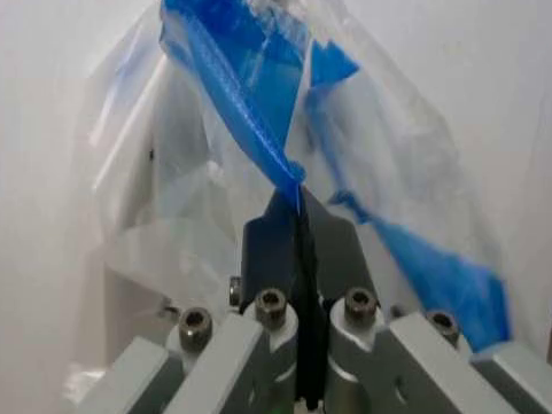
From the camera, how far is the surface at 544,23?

45.4 cm

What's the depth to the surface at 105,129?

25.0 cm

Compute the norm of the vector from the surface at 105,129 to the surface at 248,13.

16.4 cm

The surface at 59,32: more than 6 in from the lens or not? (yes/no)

yes

